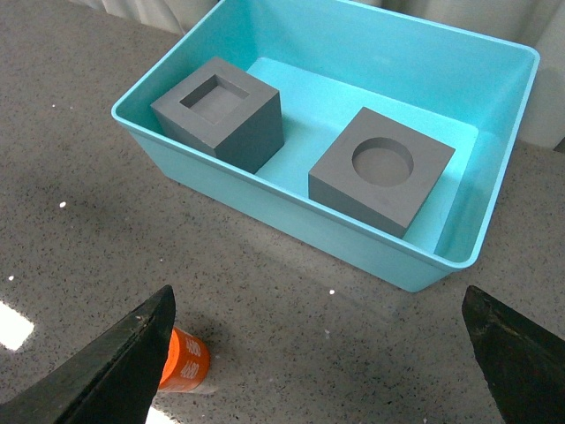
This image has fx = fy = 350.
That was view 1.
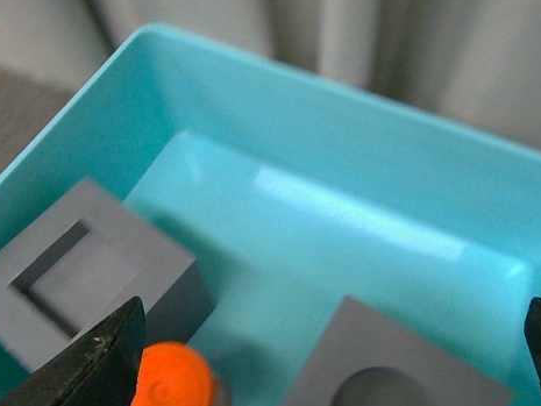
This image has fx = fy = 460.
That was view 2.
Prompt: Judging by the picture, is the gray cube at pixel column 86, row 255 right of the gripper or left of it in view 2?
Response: left

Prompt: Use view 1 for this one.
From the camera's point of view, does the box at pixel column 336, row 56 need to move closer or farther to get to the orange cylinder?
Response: closer

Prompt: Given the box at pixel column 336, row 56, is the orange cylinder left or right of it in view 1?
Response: left

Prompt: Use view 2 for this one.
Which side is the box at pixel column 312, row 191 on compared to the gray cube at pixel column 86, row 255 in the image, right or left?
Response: right

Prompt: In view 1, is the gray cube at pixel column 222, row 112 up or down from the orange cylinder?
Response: up

